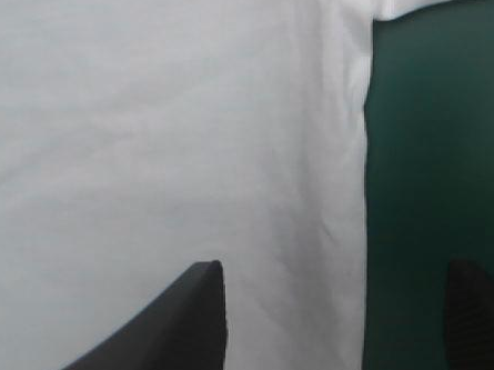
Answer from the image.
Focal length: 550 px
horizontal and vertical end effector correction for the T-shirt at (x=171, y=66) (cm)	4.9 to the left, 3.9 up
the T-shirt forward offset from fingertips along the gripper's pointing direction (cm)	6.6
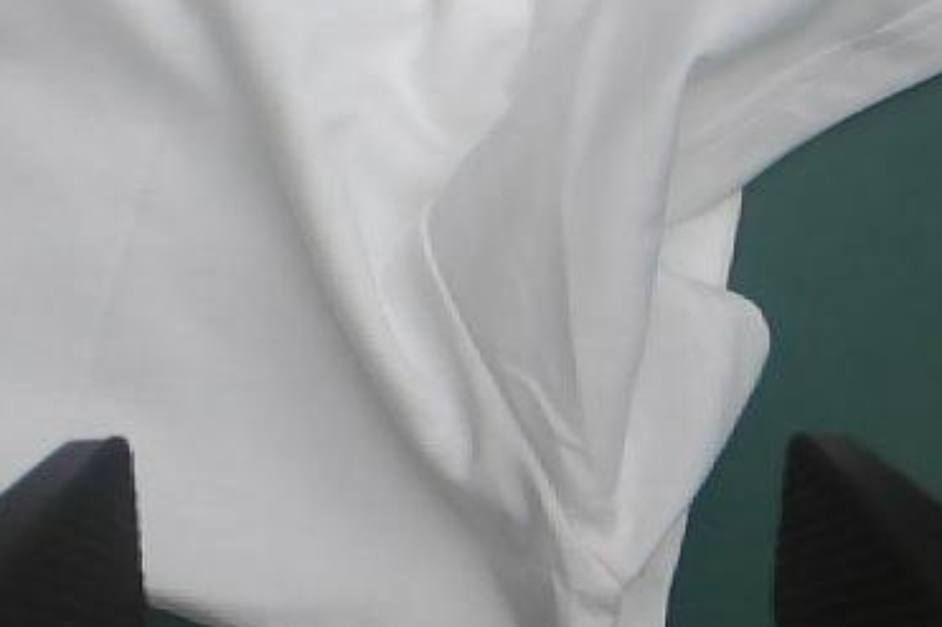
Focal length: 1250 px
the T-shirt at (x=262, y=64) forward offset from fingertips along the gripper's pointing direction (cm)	19.7
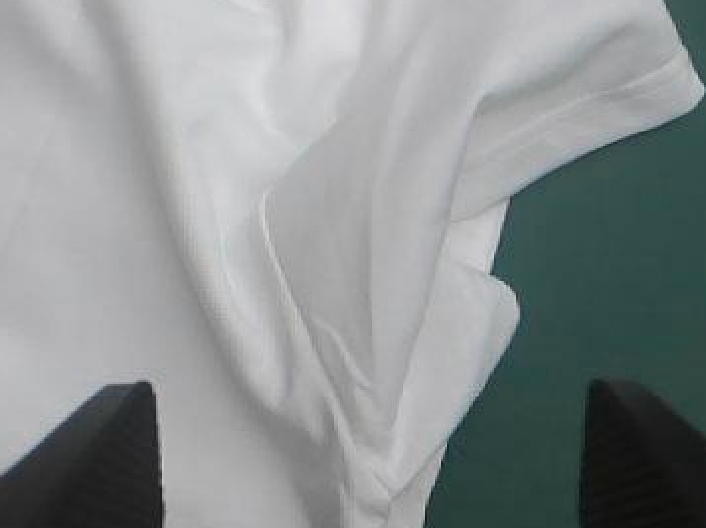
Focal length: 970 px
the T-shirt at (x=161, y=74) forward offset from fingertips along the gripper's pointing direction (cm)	19.3
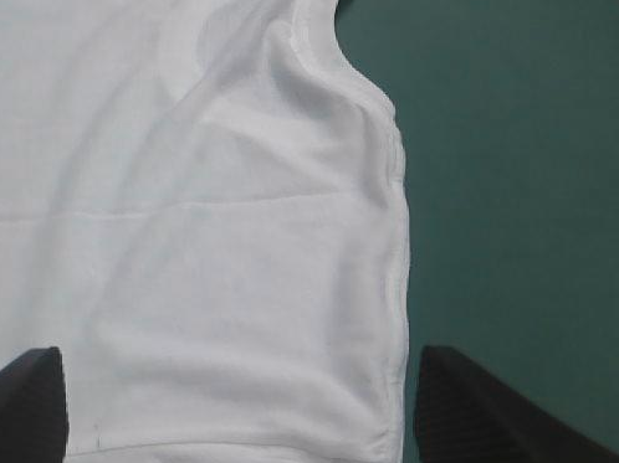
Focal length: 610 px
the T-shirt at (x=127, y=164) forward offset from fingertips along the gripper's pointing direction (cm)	21.3
